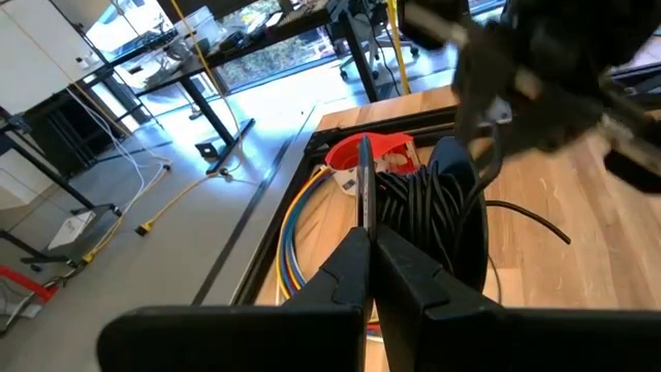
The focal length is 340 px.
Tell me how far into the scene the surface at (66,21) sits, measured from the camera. 128.4in
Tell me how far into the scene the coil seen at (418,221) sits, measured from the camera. 4.8in
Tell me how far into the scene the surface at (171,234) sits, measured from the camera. 88.8in
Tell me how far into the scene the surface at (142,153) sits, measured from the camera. 148.0in
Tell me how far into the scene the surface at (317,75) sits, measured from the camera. 132.5in
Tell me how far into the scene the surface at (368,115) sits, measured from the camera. 26.1in
